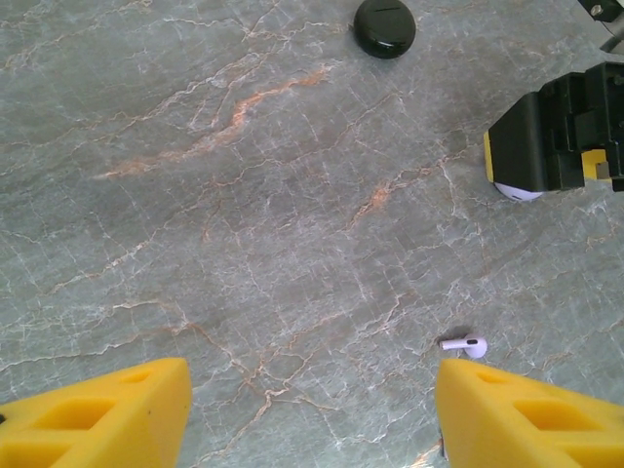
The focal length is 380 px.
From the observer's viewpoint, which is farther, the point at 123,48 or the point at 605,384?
the point at 605,384

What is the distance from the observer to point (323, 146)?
0.27 meters

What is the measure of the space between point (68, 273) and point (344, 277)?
0.17 metres

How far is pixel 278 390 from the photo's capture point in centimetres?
23.3

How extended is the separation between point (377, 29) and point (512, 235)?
0.19 metres

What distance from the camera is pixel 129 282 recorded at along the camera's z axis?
223mm

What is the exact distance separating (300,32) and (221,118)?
0.10 m

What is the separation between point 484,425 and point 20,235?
9.59 inches

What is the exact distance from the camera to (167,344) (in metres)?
0.22

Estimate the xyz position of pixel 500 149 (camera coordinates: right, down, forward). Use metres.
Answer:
(0.128, -0.056, 0.252)

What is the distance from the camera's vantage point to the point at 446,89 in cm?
31.3

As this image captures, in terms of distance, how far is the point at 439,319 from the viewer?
0.27 meters

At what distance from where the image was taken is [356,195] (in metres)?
0.27

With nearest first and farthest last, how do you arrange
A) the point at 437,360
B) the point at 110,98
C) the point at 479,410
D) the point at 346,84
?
1. the point at 479,410
2. the point at 110,98
3. the point at 437,360
4. the point at 346,84

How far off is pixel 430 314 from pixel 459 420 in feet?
0.66

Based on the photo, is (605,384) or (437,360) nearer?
(437,360)

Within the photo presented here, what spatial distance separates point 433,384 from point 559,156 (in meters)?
0.16

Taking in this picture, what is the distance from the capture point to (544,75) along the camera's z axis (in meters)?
0.35

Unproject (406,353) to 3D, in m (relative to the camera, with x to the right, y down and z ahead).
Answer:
(0.067, 0.080, 0.259)

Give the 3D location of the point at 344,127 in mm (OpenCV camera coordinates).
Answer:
(27, -79, 281)

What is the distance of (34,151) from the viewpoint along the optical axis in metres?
0.22

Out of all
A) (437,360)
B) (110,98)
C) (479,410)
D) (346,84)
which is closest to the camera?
(479,410)
